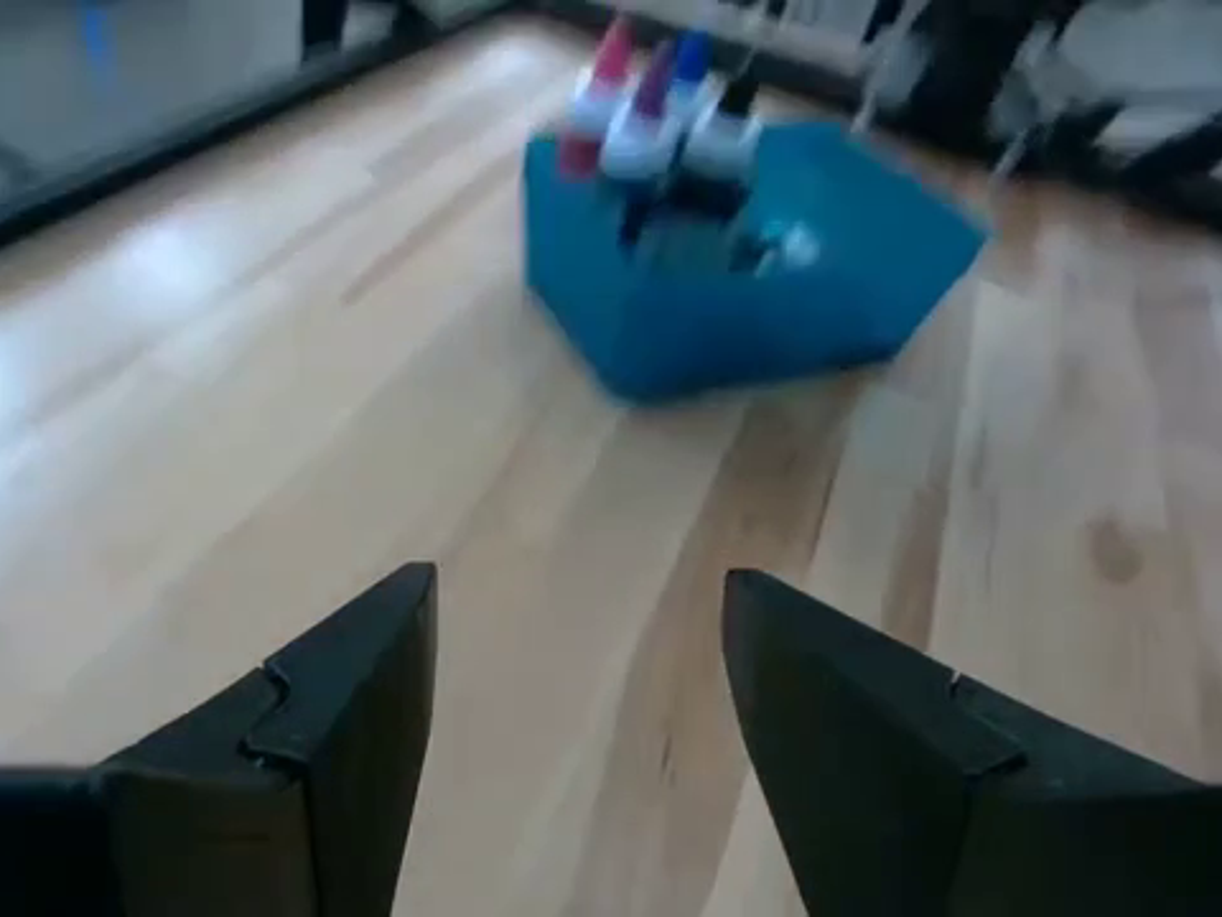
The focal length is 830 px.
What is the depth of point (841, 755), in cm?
7.7
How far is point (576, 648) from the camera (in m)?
0.257
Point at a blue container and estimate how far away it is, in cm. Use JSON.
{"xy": [681, 329], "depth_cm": 31.9}
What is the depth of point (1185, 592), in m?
0.311
